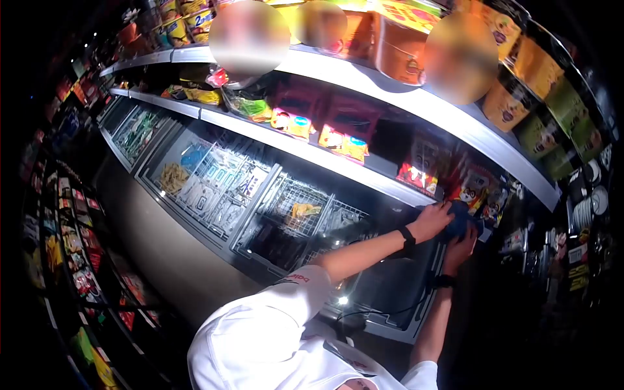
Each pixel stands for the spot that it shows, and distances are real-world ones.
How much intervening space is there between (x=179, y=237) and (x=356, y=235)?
148.3 centimetres

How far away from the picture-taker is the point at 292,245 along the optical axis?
1.027 metres

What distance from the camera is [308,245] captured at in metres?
0.957

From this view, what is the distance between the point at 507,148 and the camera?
0.250 metres

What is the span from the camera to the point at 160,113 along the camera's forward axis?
1.449 metres

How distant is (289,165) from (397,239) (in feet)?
2.661

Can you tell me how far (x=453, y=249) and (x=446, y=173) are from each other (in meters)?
0.232

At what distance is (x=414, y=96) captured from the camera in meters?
0.309

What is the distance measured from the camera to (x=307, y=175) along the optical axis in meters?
1.123

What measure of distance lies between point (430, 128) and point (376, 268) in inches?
34.64

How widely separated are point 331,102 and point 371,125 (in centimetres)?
12.8

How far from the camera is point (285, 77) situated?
1.672ft

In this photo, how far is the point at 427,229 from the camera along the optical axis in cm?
43.8

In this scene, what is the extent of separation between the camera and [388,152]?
554 mm

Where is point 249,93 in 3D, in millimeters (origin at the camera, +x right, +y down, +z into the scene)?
(-203, -284, 505)

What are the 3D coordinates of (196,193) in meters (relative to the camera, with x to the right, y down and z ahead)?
(-0.788, 0.014, 1.106)

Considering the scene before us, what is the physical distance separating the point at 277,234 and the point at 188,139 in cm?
101.4

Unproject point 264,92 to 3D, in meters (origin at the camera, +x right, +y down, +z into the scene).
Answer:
(-0.159, -0.283, 0.509)
